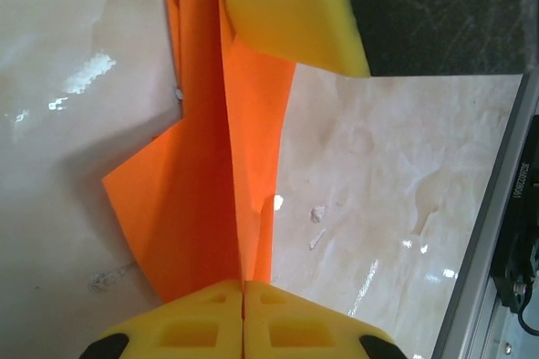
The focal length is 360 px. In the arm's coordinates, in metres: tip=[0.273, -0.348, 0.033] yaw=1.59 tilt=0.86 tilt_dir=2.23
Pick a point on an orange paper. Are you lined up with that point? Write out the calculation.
Orange paper: pixel (202, 182)
Going straight down, the gripper lands at: (205, 283)
Offset right in the image: about -0.003 m
Offset up in the image: about 0.030 m
Image right, in the arm's axes = (cos(yaw), sin(yaw)) = (cos(1.59), sin(1.59)) = (-0.019, 1.000)
Image up, in the arm's axes = (-sin(yaw), cos(yaw)) = (-1.000, -0.019)
Move = offset right * image right + offset up * image up = -0.003 * (-0.019, 1.000) + 0.030 * (-1.000, -0.019) = (-0.030, -0.004) m
New position = tip + move = (0.273, -0.348) + (-0.030, -0.004) = (0.243, -0.352) m
Length of the move = sqrt((-0.030)^2 + (-0.004)^2) = 0.030 m
Lined up (within 0.02 m)? 0.030 >= 0.02, so no
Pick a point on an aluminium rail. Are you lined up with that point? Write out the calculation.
Aluminium rail: pixel (490, 246)
Going straight down, the gripper lands at: (205, 283)
Offset right in the image: about 0.276 m
Offset up in the image: about -0.026 m, after correcting for the viewing angle (in raw pixels, the point is above the landing spot)
Image right, in the arm's axes = (cos(yaw), sin(yaw)) = (cos(1.59), sin(1.59)) = (-0.019, 1.000)
Image up, in the arm's axes = (-sin(yaw), cos(yaw)) = (-1.000, -0.019)
Move = offset right * image right + offset up * image up = 0.276 * (-0.019, 1.000) + (-0.026) * (-1.000, -0.019) = (0.021, 0.276) m
New position = tip + move = (0.273, -0.348) + (0.021, 0.276) = (0.294, -0.072) m
Length of the move = sqrt(0.021^2 + 0.276^2) = 0.277 m
Lined up (within 0.02 m)? 0.277 >= 0.02, so no
